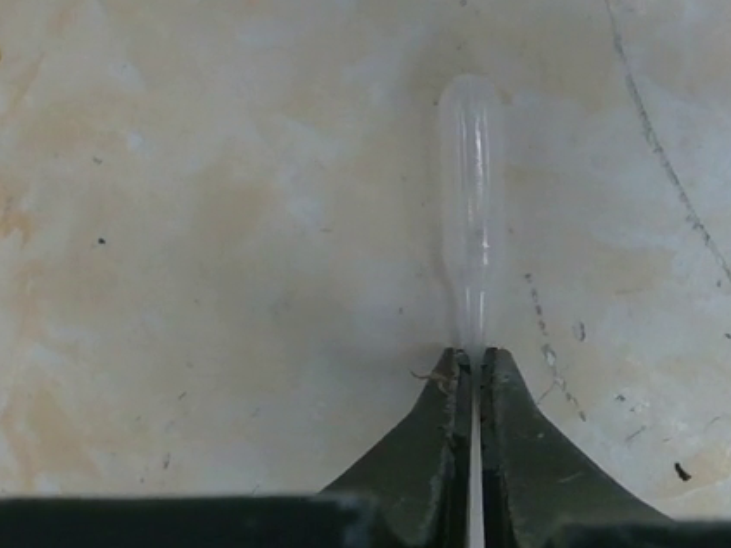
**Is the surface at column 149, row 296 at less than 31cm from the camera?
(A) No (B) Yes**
B

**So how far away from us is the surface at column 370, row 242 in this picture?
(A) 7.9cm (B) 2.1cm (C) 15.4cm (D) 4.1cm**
C

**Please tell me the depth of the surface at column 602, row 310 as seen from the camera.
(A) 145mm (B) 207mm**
A

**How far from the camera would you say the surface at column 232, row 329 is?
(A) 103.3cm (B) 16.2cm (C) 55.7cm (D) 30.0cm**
B

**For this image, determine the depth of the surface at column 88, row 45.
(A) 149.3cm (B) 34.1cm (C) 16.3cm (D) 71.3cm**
C

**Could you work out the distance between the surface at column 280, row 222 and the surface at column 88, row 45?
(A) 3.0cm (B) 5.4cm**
B

